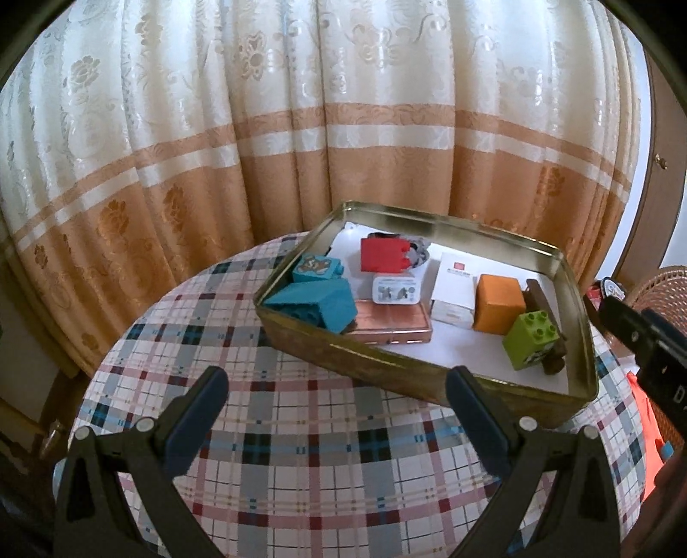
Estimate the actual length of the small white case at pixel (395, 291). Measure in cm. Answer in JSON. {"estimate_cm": 4.0}
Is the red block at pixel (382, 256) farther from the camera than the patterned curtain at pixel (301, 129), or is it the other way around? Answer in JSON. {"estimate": "patterned curtain"}
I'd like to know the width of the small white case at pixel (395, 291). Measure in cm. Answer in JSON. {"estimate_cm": 2.3}
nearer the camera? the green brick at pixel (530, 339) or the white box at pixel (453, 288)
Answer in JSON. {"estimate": "green brick"}
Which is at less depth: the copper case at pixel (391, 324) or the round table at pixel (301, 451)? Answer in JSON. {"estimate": "round table"}
